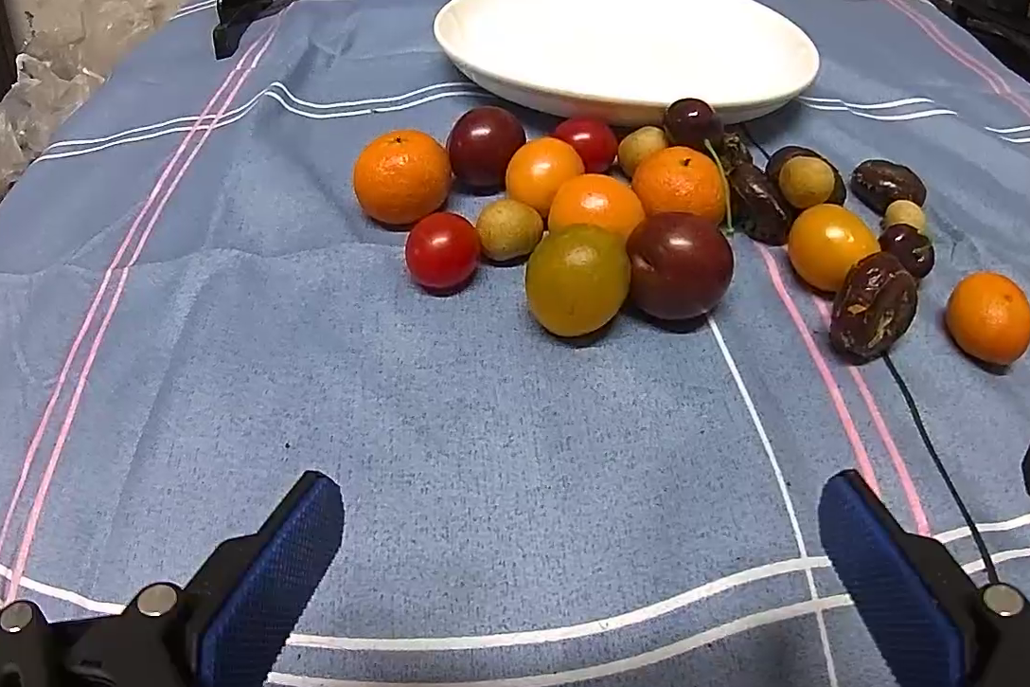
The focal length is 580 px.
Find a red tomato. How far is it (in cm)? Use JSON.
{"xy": [441, 243], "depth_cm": 21.8}
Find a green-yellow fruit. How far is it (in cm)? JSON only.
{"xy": [577, 272], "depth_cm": 19.5}
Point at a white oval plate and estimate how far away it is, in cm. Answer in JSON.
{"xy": [610, 45], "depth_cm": 38.7}
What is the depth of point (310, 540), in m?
0.092
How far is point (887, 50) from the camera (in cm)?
44.9
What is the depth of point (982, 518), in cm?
16.3
